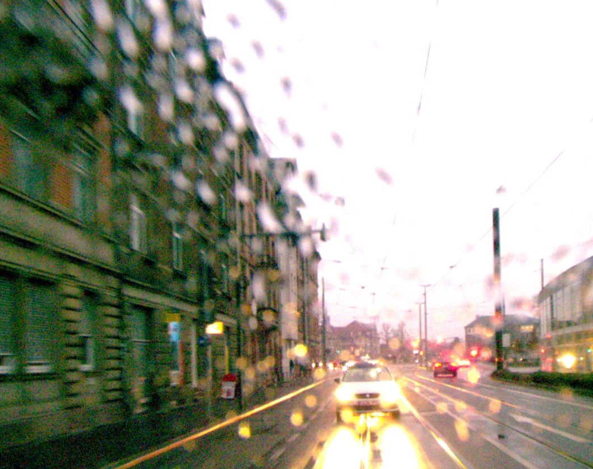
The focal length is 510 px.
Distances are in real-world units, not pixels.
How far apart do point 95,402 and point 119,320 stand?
8.04 ft

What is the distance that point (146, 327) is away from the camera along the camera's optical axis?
55.4 ft

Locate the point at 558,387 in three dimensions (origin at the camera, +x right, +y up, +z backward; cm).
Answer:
(1151, -645, -2037)

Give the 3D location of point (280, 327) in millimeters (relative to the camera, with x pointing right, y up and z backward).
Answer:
(-1013, -6241, -34555)

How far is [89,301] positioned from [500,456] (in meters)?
10.8

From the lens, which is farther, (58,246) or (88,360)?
(88,360)

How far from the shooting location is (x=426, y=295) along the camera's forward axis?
102 ft

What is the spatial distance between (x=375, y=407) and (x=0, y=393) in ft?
27.8

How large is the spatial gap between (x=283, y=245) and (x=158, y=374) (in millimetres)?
6406

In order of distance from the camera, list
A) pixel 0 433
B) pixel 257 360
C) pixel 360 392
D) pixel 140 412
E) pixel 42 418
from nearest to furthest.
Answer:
1. pixel 0 433
2. pixel 42 418
3. pixel 360 392
4. pixel 140 412
5. pixel 257 360

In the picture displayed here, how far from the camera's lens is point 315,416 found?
48.3ft

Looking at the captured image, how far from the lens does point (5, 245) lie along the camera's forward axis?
1075 centimetres

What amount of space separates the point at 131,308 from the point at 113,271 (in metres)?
1.76

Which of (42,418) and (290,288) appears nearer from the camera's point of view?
(42,418)

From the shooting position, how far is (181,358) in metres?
17.0

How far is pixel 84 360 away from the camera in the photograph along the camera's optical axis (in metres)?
13.6

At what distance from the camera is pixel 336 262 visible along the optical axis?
23.3m

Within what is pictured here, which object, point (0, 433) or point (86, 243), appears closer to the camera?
point (0, 433)

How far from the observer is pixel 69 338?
1226 centimetres

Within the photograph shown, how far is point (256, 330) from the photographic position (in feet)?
97.2

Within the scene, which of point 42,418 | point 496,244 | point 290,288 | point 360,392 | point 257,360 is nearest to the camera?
point 42,418

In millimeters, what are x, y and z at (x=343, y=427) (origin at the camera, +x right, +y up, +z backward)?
(1142, -4718, -12042)

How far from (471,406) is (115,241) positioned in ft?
38.7
